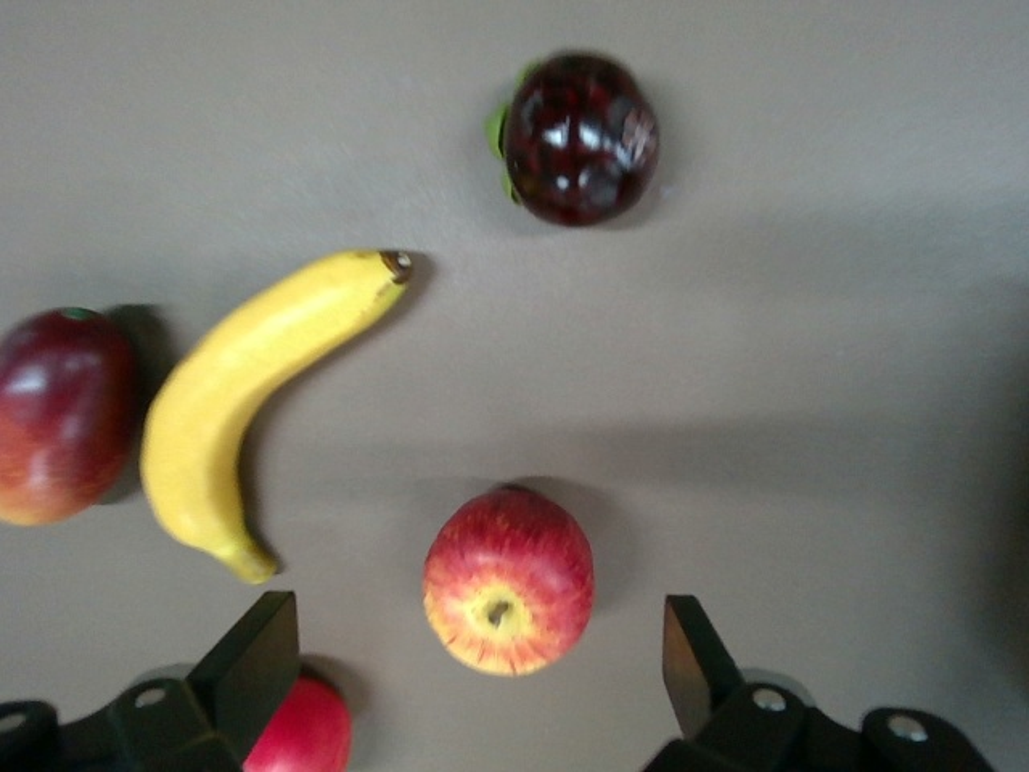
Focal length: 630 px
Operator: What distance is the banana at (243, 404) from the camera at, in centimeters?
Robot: 28.3 centimeters
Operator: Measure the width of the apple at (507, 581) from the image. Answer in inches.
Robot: 2.8 inches
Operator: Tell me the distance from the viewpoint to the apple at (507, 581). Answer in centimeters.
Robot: 24.5 centimeters
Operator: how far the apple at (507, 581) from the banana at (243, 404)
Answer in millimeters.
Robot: 144 millimeters
